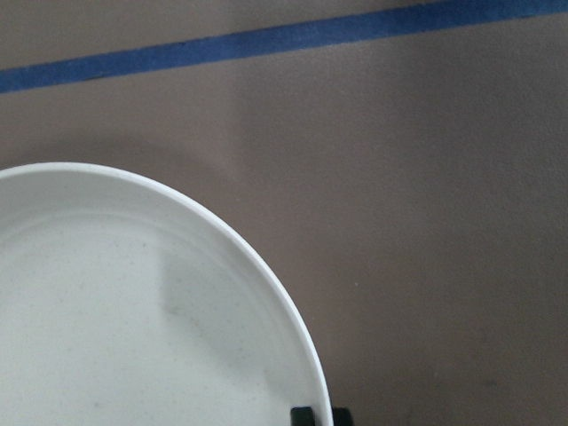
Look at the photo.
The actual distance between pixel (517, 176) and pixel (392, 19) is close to 0.076 m.
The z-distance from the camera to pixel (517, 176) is 0.153 m.
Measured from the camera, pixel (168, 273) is 0.171 m away.
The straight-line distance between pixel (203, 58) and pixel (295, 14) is 0.041 m.
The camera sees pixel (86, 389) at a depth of 0.177 m.
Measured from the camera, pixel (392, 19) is 0.156 m away.
